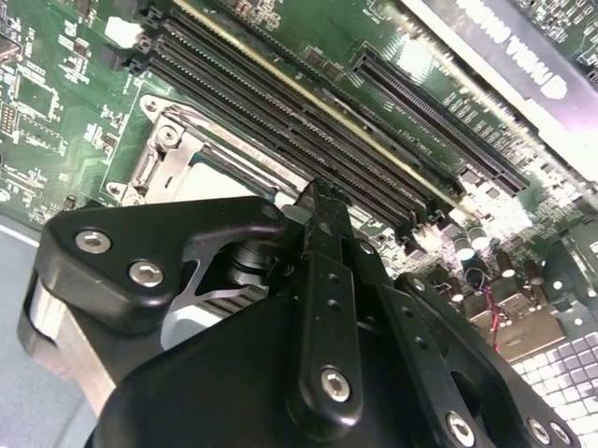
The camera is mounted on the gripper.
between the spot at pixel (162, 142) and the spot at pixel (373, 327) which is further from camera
Looks like the spot at pixel (162, 142).
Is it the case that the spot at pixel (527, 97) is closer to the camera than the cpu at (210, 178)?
Yes
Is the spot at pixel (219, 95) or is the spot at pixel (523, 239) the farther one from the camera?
The spot at pixel (523, 239), it's more distant.
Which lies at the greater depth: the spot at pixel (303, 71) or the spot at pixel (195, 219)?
The spot at pixel (303, 71) is further.
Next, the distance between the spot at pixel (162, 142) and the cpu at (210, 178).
Looks like 1.0 inches.
